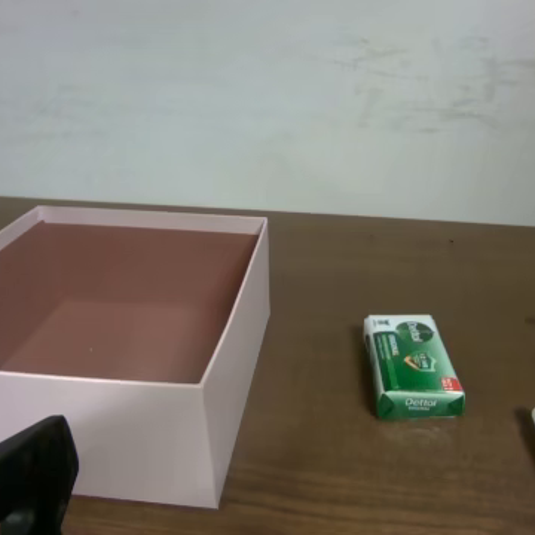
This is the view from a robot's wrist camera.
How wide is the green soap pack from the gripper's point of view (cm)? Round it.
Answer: 6
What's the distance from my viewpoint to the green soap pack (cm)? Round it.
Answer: 31
